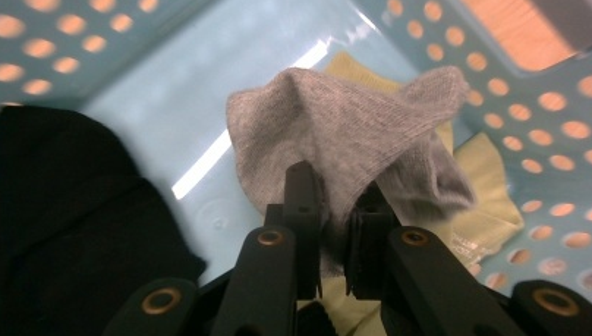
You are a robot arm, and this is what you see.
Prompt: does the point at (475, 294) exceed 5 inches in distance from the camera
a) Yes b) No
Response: b) No

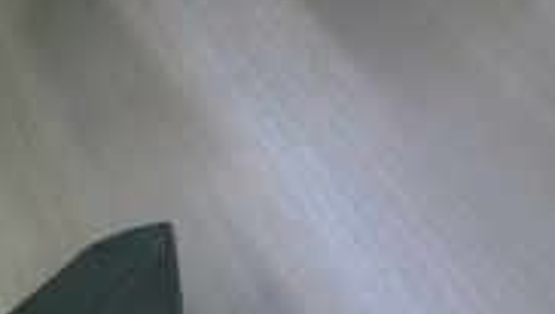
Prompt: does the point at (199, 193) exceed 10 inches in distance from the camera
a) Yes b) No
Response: b) No

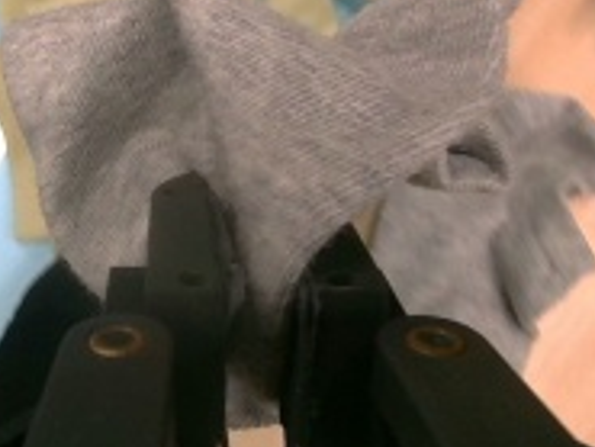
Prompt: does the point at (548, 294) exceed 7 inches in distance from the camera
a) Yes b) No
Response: a) Yes

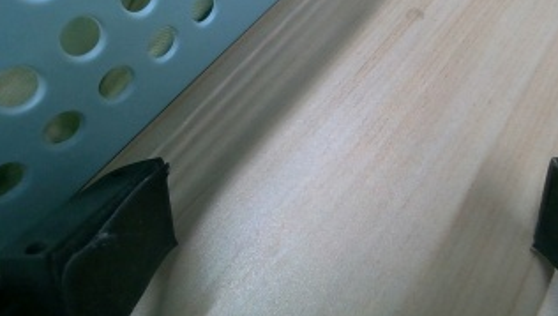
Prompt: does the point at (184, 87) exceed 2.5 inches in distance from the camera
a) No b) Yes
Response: b) Yes

